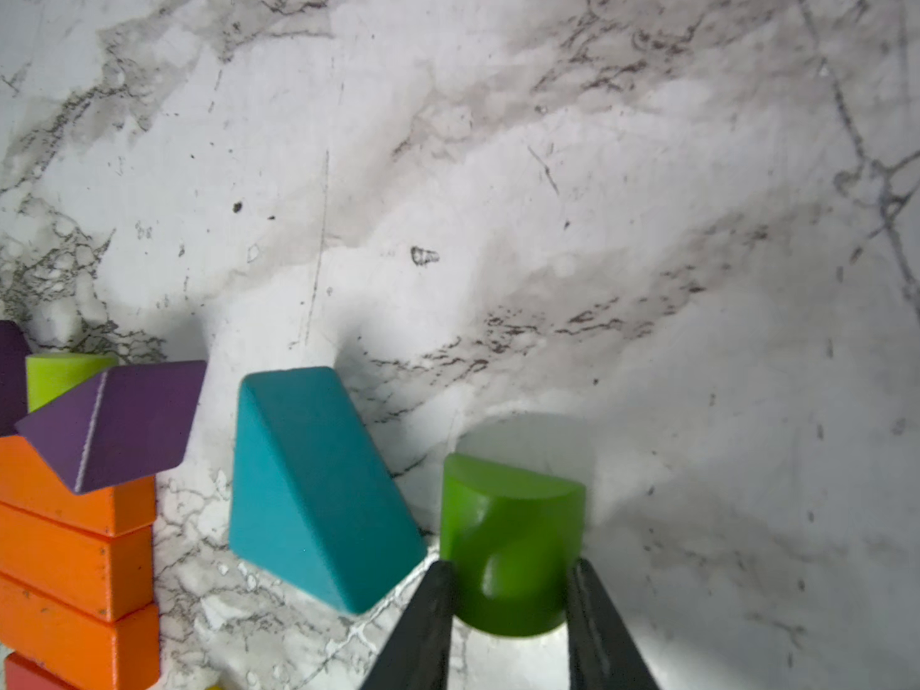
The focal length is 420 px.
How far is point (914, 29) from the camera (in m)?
0.07
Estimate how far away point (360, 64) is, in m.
0.12
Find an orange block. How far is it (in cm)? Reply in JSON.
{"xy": [102, 655], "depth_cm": 15.2}
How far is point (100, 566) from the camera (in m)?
0.15
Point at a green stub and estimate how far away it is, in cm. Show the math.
Position in the image: (512, 512)
Endpoints: (441, 539), (577, 557)
Size in pixels = sqrt((577 - 441)**2 + (557 - 539)**2) = 137 px
True size ~ 3.1 cm
Depth = focal length * true size / size in pixels = 420 * 3.1 / 137 = 9.5 cm
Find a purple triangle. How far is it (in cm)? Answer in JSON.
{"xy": [110, 433], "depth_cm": 12.9}
